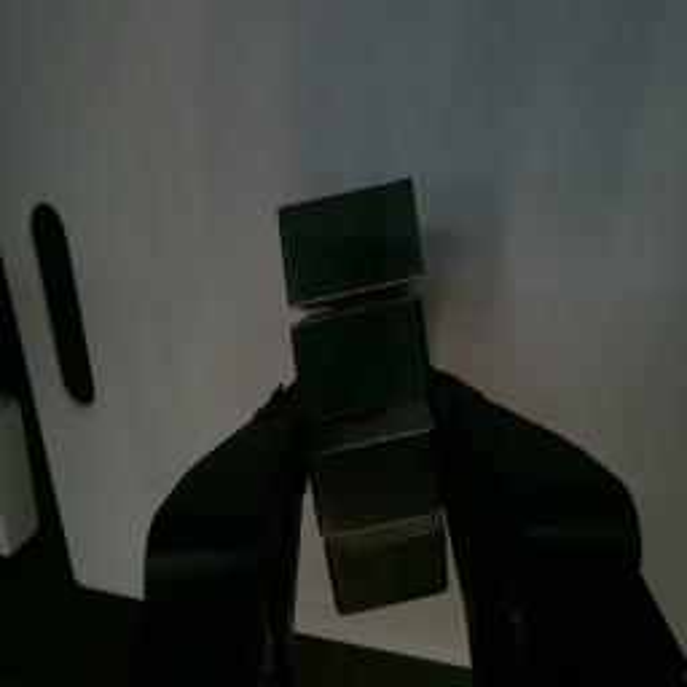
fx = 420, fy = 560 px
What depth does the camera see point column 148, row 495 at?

22cm

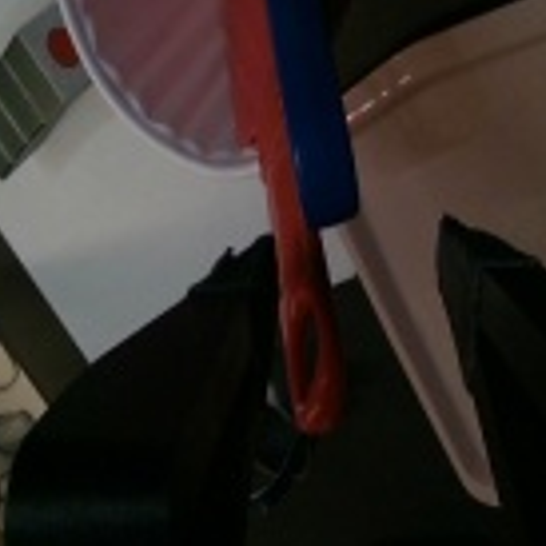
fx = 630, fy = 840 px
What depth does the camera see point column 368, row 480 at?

43cm

